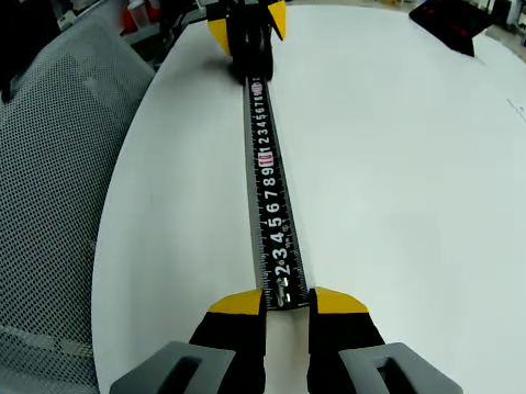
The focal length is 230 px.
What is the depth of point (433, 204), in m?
0.155
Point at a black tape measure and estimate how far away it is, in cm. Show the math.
Position in the image: (271, 216)
Endpoints: (250, 197), (287, 189)
Span in the image = √((287 − 250)² + (197 − 189)²) = 38 px
Real span ≈ 2.5 cm
Distance = focal length × real span / span in the image = 230 × 2.5 / 38 = 15.1 cm
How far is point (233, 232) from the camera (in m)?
0.150
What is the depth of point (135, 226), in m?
0.151
